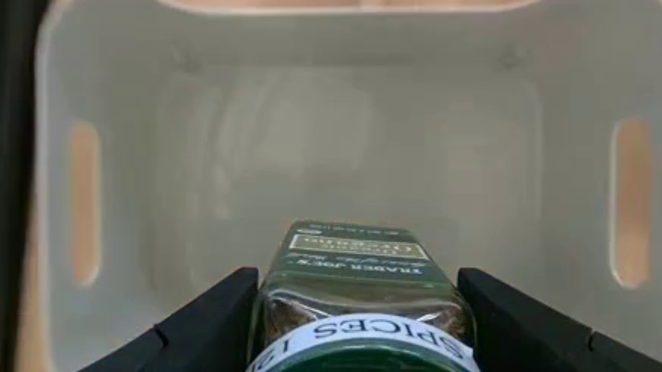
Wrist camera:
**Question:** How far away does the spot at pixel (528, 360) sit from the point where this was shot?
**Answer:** Around 7.6 cm

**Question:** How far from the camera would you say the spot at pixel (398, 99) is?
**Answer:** Around 22.7 cm

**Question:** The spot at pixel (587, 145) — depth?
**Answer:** Around 22.4 cm

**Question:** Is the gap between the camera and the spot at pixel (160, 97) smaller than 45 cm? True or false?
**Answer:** True

